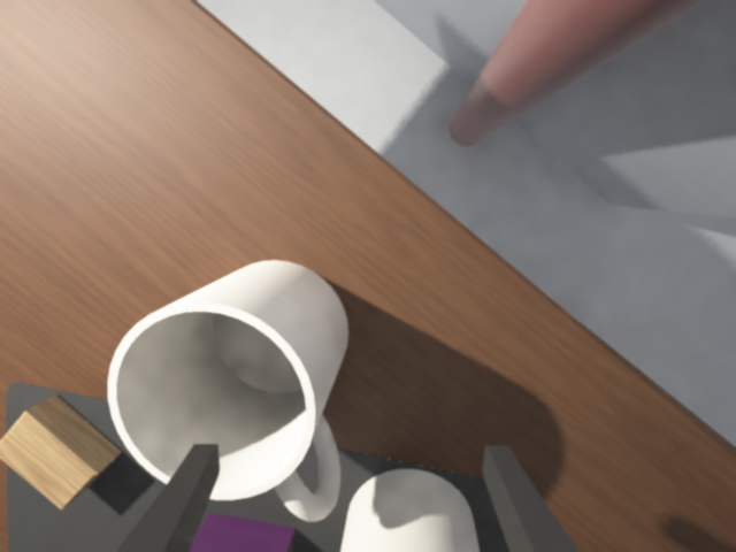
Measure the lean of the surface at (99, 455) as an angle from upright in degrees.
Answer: 0 deg
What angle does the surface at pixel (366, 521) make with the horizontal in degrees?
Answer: 90 deg
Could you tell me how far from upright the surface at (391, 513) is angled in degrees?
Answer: 0 deg
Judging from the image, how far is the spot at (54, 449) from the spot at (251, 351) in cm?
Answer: 11.8 centimeters
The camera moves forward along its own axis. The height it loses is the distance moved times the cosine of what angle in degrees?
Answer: 13 deg
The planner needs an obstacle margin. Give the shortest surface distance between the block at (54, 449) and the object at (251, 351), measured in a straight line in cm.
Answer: 8.6 centimeters
